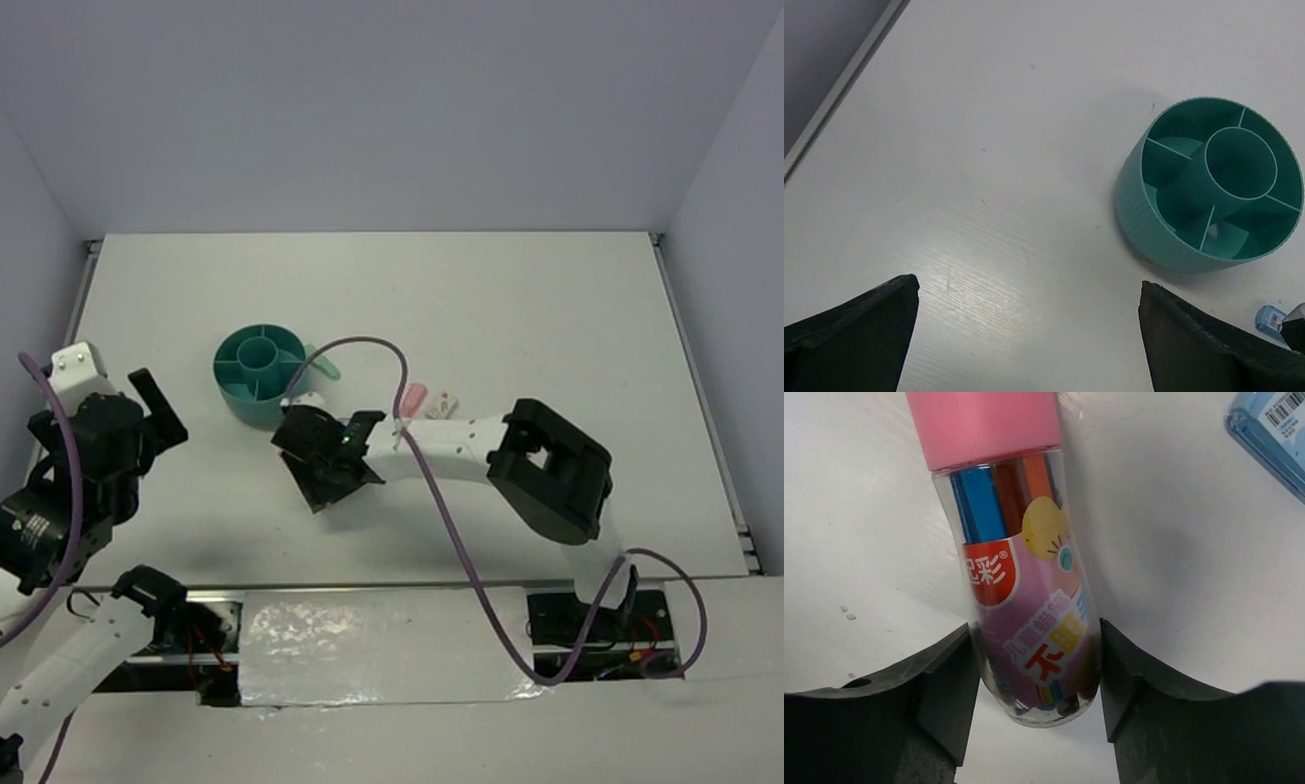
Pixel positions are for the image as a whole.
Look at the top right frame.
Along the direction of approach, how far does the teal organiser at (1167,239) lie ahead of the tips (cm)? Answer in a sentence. The along-axis distance from the fingertips to the teal organiser at (1167,239) works out to 13.9 cm.
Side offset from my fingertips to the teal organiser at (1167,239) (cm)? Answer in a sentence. Lining my fingers up with the teal organiser at (1167,239) takes a sideways move of 11.0 cm right.
